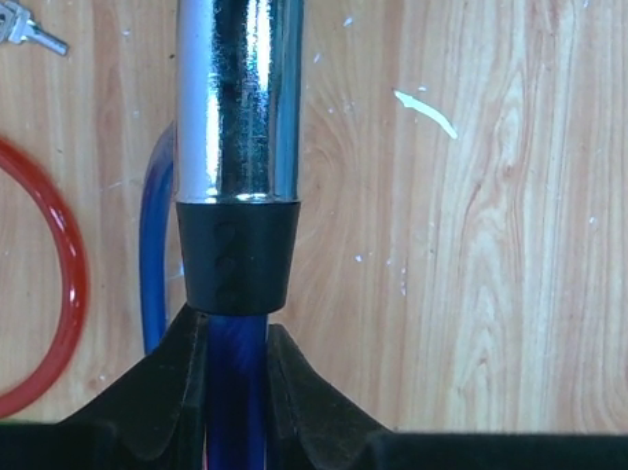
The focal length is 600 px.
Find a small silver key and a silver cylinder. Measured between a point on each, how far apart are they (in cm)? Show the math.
Small silver key: pixel (11, 26), depth ≈ 30.2 cm
Silver cylinder: pixel (242, 8), depth ≈ 10.0 cm
Gap across the image ≈ 14.2 cm
Depth gap = 30.2 − 10.0 = 20.2 cm
Straight-line distance = √(gap across the image² + depth gap²) = √(14.2² + 20.2²) = 24.7 cm
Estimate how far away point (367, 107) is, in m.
0.274
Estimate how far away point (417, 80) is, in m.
0.268
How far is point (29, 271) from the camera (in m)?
0.322
